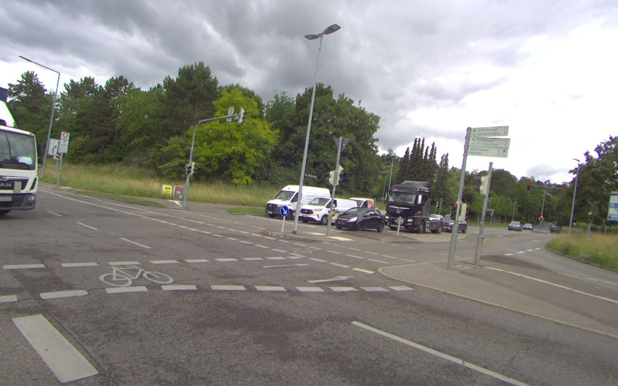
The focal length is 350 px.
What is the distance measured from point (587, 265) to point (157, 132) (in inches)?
1738

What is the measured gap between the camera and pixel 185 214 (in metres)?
19.7

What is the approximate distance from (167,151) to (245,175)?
918 centimetres

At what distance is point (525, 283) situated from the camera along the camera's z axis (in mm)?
8917

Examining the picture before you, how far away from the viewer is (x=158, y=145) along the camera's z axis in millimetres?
42628

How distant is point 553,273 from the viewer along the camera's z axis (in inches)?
474

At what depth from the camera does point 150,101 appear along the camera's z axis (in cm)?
4674

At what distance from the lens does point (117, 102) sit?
47.2 metres

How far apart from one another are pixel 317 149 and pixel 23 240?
44.1 metres

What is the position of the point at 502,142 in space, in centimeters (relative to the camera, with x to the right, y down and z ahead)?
(519, -131, 947)

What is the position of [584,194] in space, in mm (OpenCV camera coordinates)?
(27797, 208, 35448)

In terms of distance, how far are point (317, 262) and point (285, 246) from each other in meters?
2.53

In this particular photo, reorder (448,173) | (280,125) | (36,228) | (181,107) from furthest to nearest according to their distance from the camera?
(448,173) → (280,125) → (181,107) → (36,228)

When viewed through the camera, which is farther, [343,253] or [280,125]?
[280,125]

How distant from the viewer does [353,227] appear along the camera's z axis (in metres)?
21.0

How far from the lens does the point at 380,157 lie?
64.3m

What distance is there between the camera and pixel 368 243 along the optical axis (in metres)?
15.2

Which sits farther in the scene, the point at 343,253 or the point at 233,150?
the point at 233,150

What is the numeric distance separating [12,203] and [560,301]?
14157 millimetres

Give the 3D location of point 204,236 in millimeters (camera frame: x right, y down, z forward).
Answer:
(-3357, 1344, 11314)

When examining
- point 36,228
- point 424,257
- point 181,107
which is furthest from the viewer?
point 181,107

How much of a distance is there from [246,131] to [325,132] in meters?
12.3

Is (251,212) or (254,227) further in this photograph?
(251,212)
